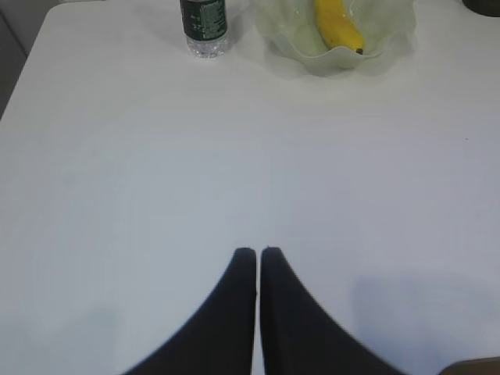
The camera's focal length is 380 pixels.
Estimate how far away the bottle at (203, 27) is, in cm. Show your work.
Real size ≈ 5.6 cm
Opposite edges: (184, 29), (227, 26)
Size in pixels = √((227 - 184)² + (29 - 26)²) = 43 px
Depth = focal length × real size / size in pixels = 380 × 5.6 / 43 = 49.5 cm
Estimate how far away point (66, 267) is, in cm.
35.1
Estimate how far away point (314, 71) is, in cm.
50.4
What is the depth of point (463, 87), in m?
0.478
